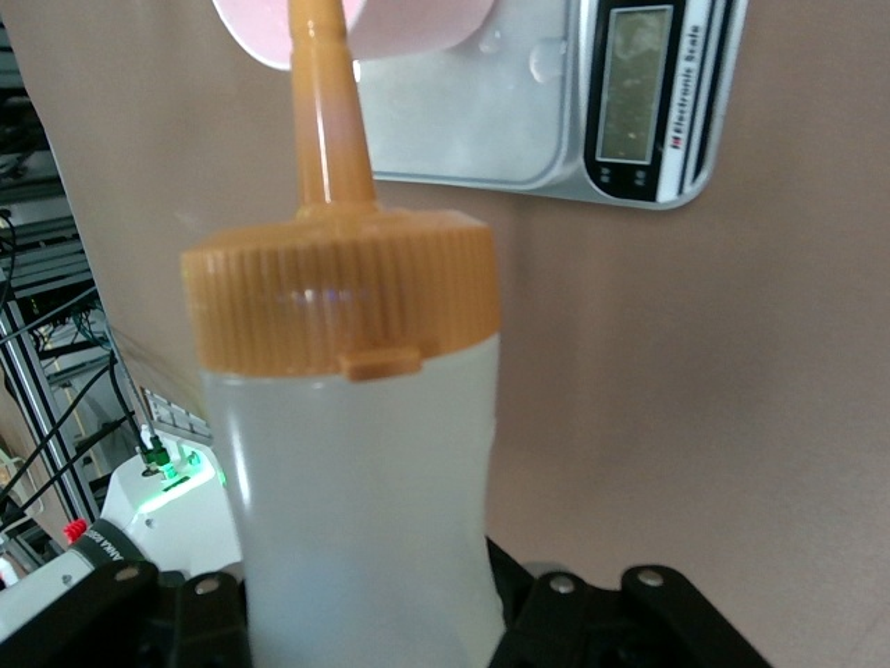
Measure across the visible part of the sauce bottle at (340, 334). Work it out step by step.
Actual span ~ 4.9 cm
Edges: (195, 335), (499, 333)
Apparent span = sqrt((499 - 195)**2 + (335 - 333)**2) = 304 px
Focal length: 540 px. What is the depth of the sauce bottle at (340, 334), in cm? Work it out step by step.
Depth = focal length * actual span / apparent span = 540 * 4.9 / 304 = 8.7 cm
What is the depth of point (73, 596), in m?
0.110
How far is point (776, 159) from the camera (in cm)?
20.5
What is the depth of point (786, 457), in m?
0.243
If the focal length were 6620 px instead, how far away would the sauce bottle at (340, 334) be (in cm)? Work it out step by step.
Depth = focal length * actual span / apparent span = 6620 * 4.9 / 304 = 106.7 cm
